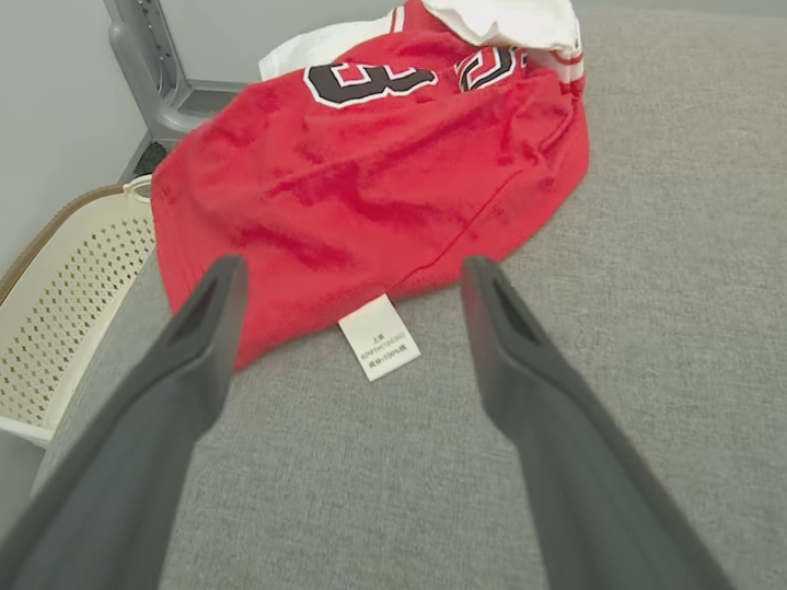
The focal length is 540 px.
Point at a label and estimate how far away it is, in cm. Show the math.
Location: (381, 336)
Edge pixels: (362, 306), (395, 368)
Span in pixels = sqrt((395 - 362)**2 + (368 - 306)**2) = 70 px
Real span ~ 3.1 cm
Depth = focal length * real span / span in pixels = 540 * 3.1 / 70 = 23.9 cm
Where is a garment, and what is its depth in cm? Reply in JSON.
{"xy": [368, 173], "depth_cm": 26.5}
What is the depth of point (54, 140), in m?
0.633
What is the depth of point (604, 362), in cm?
22.5
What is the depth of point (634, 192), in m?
0.281
